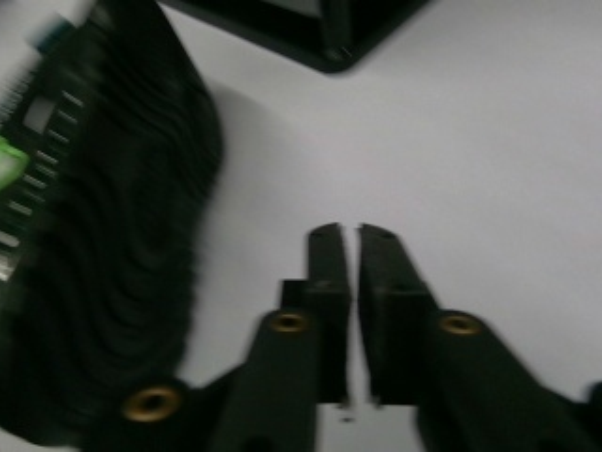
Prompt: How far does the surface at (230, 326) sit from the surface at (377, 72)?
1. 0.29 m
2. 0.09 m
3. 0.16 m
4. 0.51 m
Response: 3

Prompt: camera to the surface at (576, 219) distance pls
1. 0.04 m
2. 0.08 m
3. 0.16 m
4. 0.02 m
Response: 3

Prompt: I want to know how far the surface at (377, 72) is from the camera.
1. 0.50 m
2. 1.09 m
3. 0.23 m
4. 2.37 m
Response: 3

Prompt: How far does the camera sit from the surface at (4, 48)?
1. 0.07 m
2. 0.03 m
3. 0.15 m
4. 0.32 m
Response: 4

